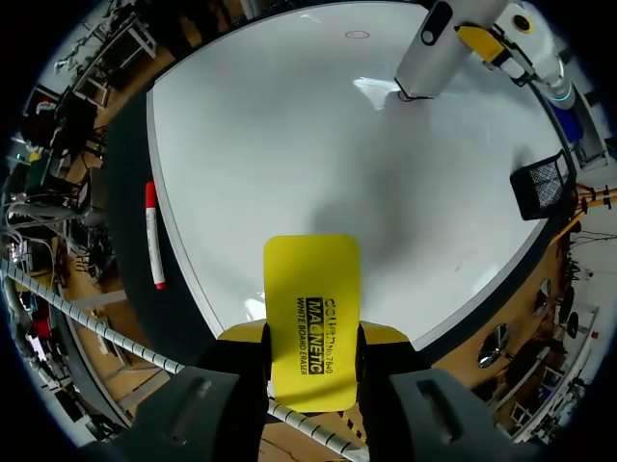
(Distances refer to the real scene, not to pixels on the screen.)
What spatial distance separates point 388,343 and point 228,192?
0.198m

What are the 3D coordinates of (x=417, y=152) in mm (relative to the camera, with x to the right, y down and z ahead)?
(115, -92, 191)

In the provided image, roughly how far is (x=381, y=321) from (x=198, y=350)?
228mm

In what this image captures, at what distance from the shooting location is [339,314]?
0.298ft

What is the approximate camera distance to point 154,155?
208mm

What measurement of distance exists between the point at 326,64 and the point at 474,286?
342mm

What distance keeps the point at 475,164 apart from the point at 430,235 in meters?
0.124

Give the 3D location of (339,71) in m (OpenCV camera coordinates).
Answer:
(0.034, -0.212, 0.198)

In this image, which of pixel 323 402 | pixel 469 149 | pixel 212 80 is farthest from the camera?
pixel 212 80

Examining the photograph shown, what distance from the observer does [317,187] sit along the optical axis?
0.195 meters

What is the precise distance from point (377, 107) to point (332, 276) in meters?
0.207

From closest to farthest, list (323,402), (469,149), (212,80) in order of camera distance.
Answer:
1. (323,402)
2. (469,149)
3. (212,80)

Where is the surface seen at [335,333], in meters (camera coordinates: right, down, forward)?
(0.011, 0.047, 0.089)

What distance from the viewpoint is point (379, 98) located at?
195 millimetres

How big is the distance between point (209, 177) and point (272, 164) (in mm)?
75

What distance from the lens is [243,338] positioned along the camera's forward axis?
7.7 cm

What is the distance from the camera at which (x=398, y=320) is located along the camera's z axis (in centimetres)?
18.8

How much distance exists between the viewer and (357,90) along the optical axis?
0.196m

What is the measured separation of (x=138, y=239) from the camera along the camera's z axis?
209 millimetres

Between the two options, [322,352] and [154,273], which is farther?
[154,273]

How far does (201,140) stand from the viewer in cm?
20.4

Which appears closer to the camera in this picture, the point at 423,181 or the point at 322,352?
the point at 322,352

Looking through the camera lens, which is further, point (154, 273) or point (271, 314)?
point (154, 273)
